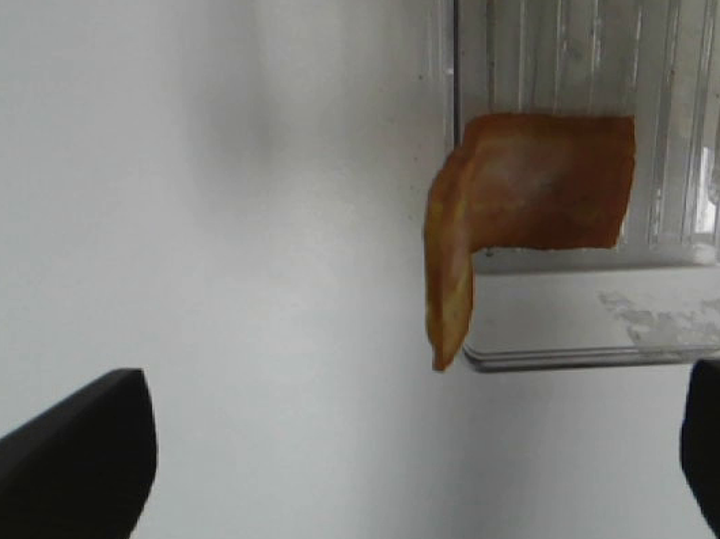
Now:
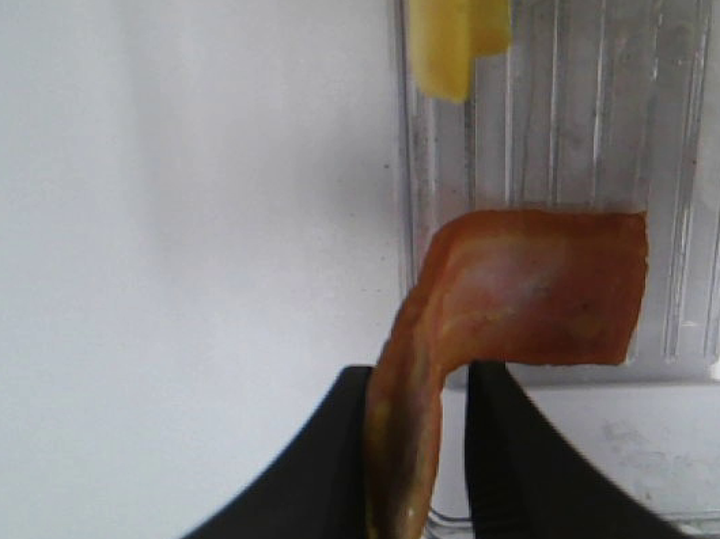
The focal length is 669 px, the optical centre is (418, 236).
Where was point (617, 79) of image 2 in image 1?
[610, 3]
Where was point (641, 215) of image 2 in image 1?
[630, 118]
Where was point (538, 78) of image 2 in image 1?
[546, 1]
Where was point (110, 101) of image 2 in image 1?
[190, 19]
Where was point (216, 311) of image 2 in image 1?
[274, 206]
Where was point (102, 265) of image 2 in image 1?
[178, 164]
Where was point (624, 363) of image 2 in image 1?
[615, 247]
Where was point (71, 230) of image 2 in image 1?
[152, 133]
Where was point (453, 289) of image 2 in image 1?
[477, 179]
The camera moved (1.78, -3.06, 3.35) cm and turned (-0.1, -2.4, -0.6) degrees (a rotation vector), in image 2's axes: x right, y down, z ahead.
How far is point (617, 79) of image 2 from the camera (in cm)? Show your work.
Match in image 1: (610, 3)
Lens distortion: small
Corrected for the turn = (610, 3) rotated by (0.1, 2.4, 0.6) degrees = (643, 1)
Disparity in y = 1 - 79 = -78 px
Pixels from centre = 1 - 236 = -235 px
Depth = (focal length * move down - pixels from centre * move ahead) / disparity = (669 * (-3.06) - (-235) * 3.35) / (-78) = (-2047.14 - (-787.25)) / (-78) = -1259.89 / (-78) = 16.2 cm
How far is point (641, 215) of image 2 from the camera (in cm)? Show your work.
Match in image 1: (630, 118)
Lens distortion: small
Corrected for the turn = (630, 118) rotated by (0.1, 2.4, 0.6) degrees = (663, 117)
Disparity in y = 117 - 215 = -98 px
Pixels from centre = 117 - 236 = -119 px
Depth = (focal length * move down - pixels from centre * move ahead) / disparity = (669 * (-3.06) - (-119) * 3.35) / (-98) = (-2047.14 - (-398.65)) / (-98) = -1648.49 / (-98) = 16.8 cm
